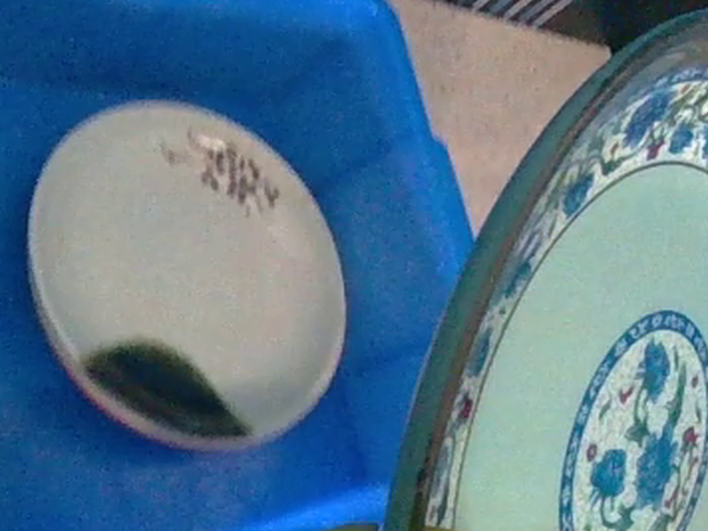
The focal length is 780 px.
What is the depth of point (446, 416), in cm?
8.2
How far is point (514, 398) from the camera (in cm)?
11.7
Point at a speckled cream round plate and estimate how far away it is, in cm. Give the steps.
Pixel: (187, 281)
Opposite edges: (151, 102), (220, 447)
Size in pixels = sqrt((220 - 151)^2 + (447 - 102)^2) = 352 px
Actual size: about 15.4 cm
Depth = focal length * actual size / size in pixels = 780 * 15.4 / 352 = 34.1 cm
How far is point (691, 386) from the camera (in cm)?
15.6
